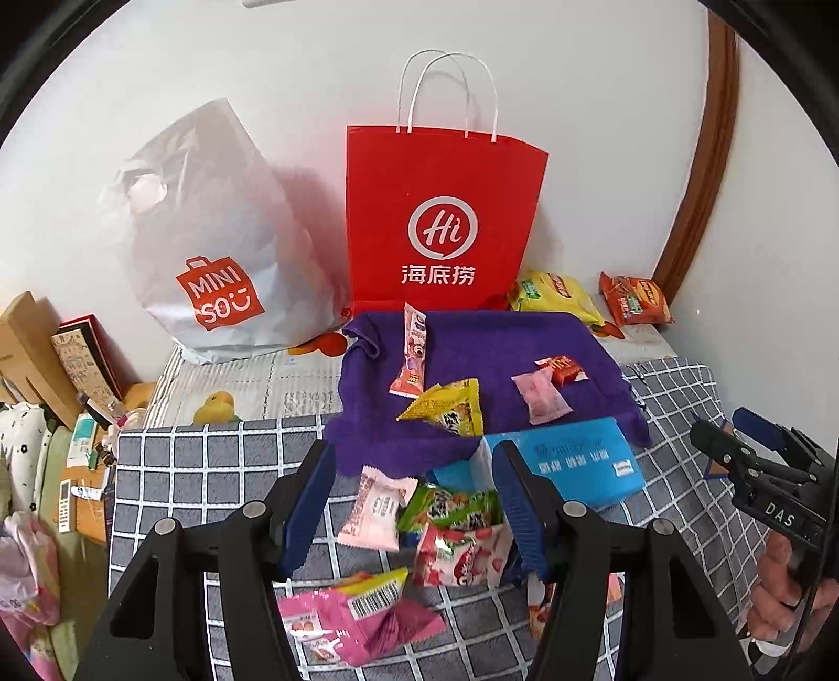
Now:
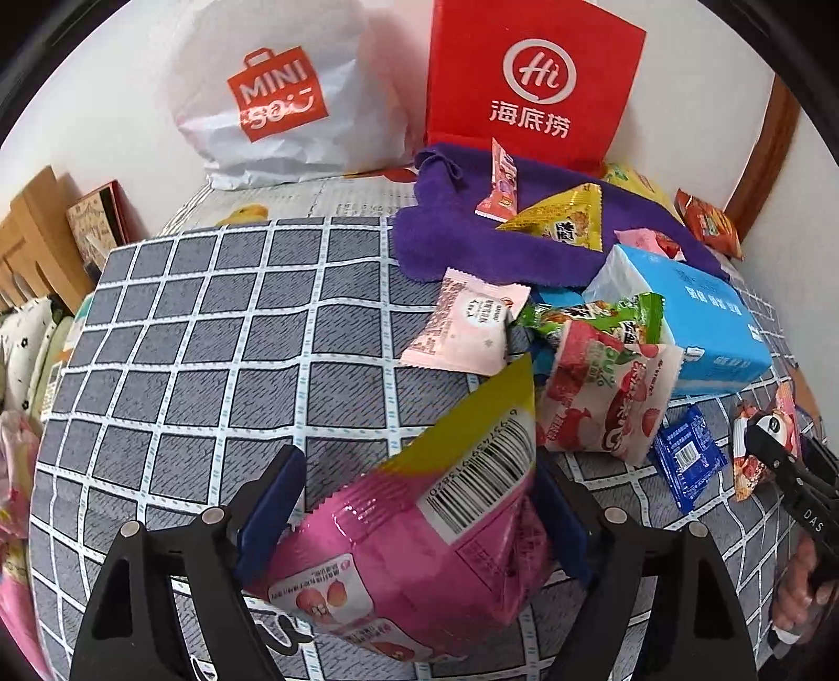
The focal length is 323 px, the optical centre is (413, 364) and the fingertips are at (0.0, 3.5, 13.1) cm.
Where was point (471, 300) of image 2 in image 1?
[376, 497]
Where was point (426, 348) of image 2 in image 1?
[350, 533]
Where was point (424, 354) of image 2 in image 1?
[350, 536]
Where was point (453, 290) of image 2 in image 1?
[366, 487]
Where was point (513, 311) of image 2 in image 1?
[406, 498]
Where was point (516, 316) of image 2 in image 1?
[407, 502]
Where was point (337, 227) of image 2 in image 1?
[286, 430]
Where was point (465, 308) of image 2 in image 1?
[372, 505]
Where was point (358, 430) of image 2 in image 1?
[319, 581]
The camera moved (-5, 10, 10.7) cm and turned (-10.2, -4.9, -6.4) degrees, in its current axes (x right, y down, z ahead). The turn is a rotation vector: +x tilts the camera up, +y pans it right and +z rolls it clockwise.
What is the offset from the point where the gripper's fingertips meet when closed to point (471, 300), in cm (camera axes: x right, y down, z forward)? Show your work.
Same point in image 1: (376, 497)
Lens distortion: too large to triangulate
Depth by eye: about 17.3 cm
Right of the camera = (x - centre x) * depth / focal length = (471 - 413) * 17.3 / 323 = 3.1 cm
Down from the camera = (y - centre y) * depth / focal length = (300 - 364) * 17.3 / 323 = -3.4 cm
From the fingertips = (right, down, depth) - fingertips = (3.1, -3.4, 17.3) - (0.0, 3.5, 13.1) = (3.1, -6.9, 4.2) cm
Between the fingers? no
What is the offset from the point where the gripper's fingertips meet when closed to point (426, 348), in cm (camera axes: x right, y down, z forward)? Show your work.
Same point in image 1: (350, 533)
Lens distortion: too large to triangulate
Depth by eye: about 16.1 cm
Right of the camera = (x - centre x) * depth / focal length = (426 - 413) * 16.1 / 323 = 0.6 cm
Down from the camera = (y - centre y) * depth / focal length = (348 - 364) * 16.1 / 323 = -0.8 cm
From the fingertips = (right, down, depth) - fingertips = (0.6, -0.8, 16.1) - (0.0, 3.5, 13.1) = (0.6, -4.3, 3.0) cm
Between the fingers? no
